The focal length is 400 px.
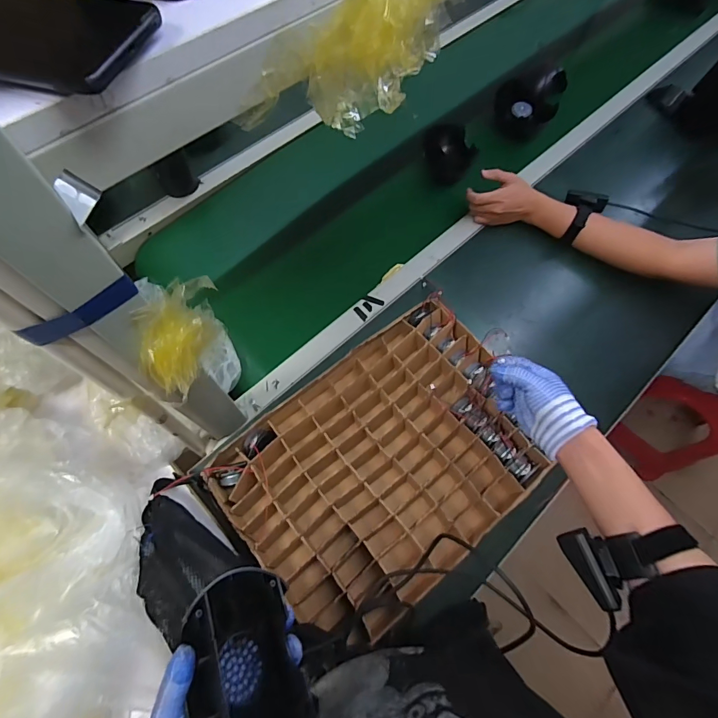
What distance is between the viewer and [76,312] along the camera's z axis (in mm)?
245

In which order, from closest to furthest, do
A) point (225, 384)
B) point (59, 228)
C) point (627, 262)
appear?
point (59, 228) → point (225, 384) → point (627, 262)

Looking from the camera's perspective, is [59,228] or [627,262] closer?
[59,228]

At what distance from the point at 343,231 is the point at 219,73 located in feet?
2.07

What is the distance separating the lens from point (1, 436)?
1.660 ft

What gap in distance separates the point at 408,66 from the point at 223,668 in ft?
1.72

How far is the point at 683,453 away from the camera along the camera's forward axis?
4.315 ft

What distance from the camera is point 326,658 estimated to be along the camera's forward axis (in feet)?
1.61

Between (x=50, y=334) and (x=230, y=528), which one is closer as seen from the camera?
(x=50, y=334)

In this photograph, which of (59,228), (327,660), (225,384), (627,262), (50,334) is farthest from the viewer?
(627,262)

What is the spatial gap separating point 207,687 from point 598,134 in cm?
115.5

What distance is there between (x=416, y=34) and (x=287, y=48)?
0.315 feet

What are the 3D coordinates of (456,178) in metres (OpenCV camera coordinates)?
(0.199, -0.381, 0.844)

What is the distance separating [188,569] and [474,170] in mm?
848

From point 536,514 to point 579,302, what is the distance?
1.246 feet

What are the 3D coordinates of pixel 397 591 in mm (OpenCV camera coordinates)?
(44, 284, 518)

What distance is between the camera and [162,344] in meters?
0.31

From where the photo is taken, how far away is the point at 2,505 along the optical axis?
0.45 meters

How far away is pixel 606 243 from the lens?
2.538 feet

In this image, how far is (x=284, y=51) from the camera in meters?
0.26

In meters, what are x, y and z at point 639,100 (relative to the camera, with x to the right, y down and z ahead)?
(0.645, -0.605, 0.957)

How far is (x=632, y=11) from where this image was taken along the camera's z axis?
129.8 centimetres

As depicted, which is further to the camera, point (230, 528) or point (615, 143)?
point (615, 143)
